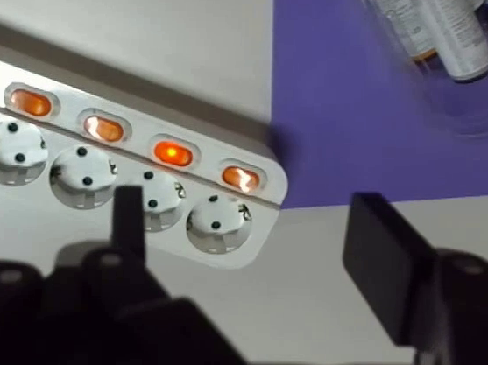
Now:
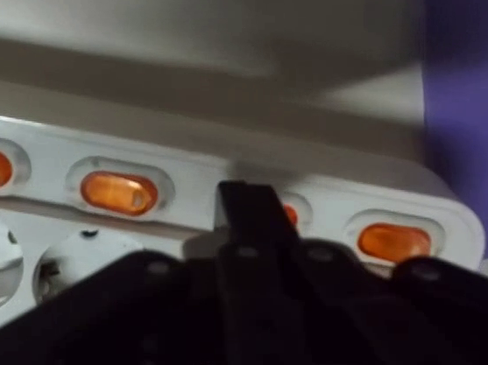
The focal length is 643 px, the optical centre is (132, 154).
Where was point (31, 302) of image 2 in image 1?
[46, 183]
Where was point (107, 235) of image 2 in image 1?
[92, 153]
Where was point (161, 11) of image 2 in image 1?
[138, 40]
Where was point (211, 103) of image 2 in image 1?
[158, 93]
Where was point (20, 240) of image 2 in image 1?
[47, 146]
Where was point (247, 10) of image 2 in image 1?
[183, 47]
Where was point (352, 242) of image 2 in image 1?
[219, 175]
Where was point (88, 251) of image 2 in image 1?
[80, 163]
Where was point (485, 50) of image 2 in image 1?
[304, 87]
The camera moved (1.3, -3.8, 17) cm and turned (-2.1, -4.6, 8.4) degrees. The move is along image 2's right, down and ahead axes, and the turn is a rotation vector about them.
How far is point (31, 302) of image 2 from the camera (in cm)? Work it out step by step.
Match in image 1: (46, 183)
Lens distortion: small
Without the rotation = (46, 183) rotated by (2.1, 4.6, -8.4) degrees = (101, 168)
Disparity in y = 168 − 302 = -134 px
Pixels from centre = 168 − 154 = 14 px
Depth = (focal length × move down − pixels from centre × move ahead) ÷ disparity = (643 × (-3.8) − 14 × 17) ÷ (-134) = (-2443.4 − 238) ÷ (-134) = -2681.4 ÷ (-134) = 20.0 cm
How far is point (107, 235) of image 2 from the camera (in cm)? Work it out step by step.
Match in image 1: (92, 153)
Lens distortion: small
Without the rotation = (92, 153) rotated by (2.1, 4.6, -8.4) degrees = (142, 132)
Disparity in y = 132 − 235 = -103 px
Pixels from centre = 132 − 154 = -22 px
Depth = (focal length × move down − pixels from centre × move ahead) ÷ disparity = (643 × (-3.8) − (-22) × 17) ÷ (-103) = (-2443.4 − (-374)) ÷ (-103) = -2069.4 ÷ (-103) = 20.1 cm
